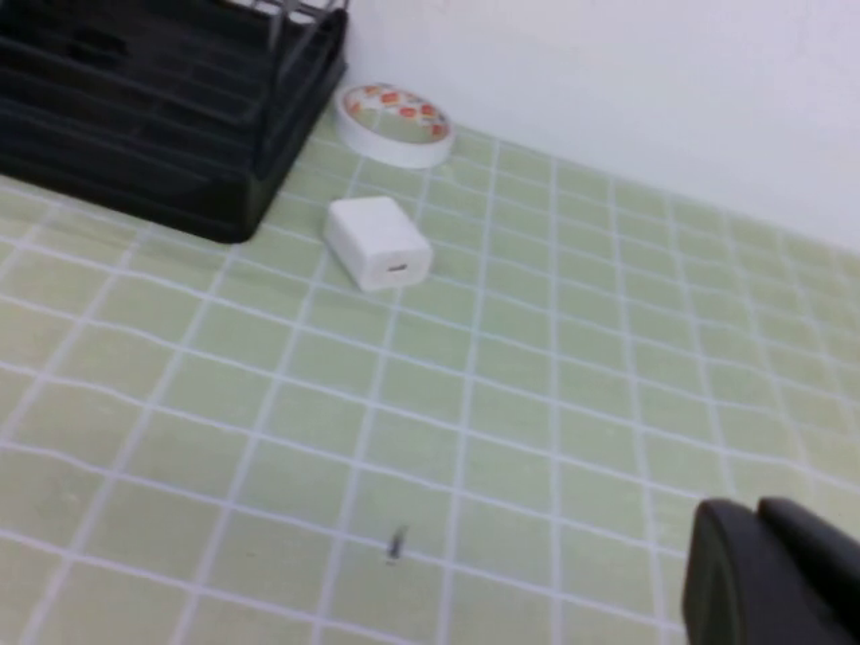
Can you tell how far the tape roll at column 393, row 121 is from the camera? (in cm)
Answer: Roughly 66.1cm
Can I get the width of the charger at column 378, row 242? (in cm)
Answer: Roughly 5.2cm
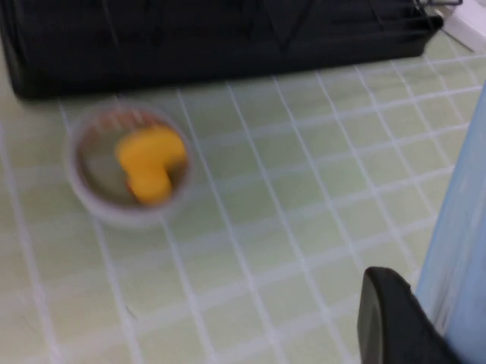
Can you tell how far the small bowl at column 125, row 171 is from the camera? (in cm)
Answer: Roughly 36.0cm
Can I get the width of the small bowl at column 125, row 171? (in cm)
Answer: Roughly 9.8cm
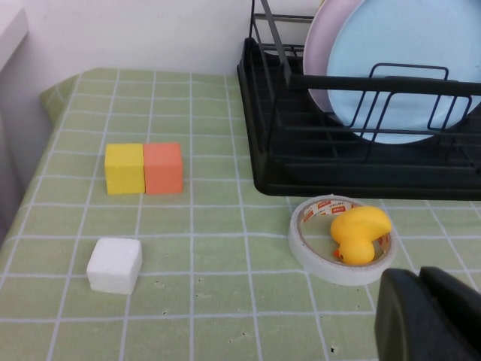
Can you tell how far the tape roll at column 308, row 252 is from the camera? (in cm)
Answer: Roughly 38.8cm
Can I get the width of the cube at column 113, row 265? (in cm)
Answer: Roughly 3.9cm
